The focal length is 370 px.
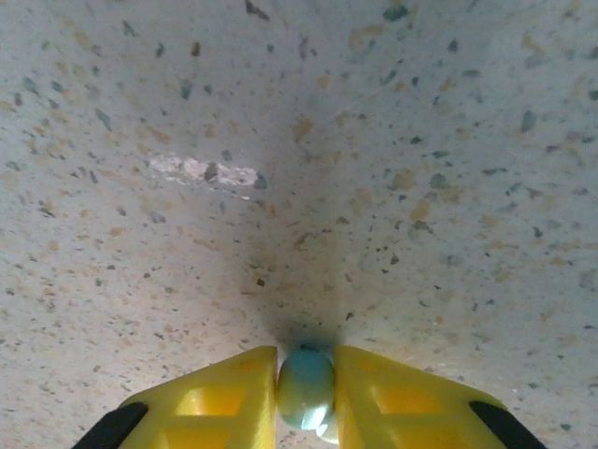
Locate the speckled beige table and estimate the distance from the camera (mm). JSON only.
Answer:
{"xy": [420, 140], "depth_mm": 60}

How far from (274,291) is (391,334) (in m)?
0.03

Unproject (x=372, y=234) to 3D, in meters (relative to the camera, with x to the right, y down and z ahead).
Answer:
(0.014, 0.001, 0.072)

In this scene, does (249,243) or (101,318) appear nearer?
(249,243)

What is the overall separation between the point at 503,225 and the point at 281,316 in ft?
0.17

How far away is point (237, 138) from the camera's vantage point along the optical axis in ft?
0.22

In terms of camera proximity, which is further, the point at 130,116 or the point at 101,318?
the point at 101,318

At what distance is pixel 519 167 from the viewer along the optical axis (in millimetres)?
59

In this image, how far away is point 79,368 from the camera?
0.12m

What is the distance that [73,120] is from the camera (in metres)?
0.07

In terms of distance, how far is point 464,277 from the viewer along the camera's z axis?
0.07 m

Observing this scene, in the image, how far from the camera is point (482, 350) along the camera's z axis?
0.267 ft

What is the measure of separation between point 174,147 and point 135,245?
2.9 centimetres

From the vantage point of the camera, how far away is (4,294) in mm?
108

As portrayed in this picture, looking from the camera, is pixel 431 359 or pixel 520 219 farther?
pixel 431 359

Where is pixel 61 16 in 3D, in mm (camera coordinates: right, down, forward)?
(-41, -36, 62)

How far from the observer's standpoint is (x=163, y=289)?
92 mm
